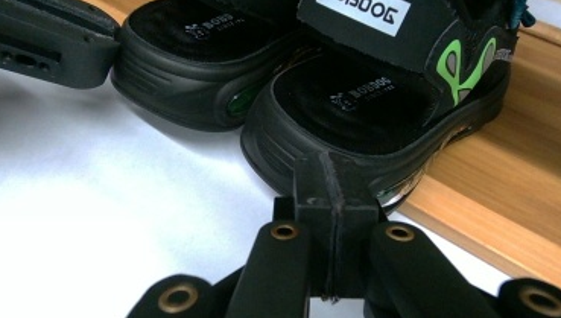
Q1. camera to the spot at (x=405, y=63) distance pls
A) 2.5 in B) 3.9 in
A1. B)

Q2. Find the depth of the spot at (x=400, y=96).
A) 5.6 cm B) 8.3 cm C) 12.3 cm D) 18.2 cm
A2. C)

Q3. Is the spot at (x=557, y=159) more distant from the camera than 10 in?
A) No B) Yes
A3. A)

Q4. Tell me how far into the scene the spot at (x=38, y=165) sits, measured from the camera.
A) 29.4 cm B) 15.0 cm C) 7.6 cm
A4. B)

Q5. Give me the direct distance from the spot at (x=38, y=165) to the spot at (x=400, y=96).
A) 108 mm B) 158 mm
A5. B)

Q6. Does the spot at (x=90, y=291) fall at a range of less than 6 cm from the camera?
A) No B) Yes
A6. A)

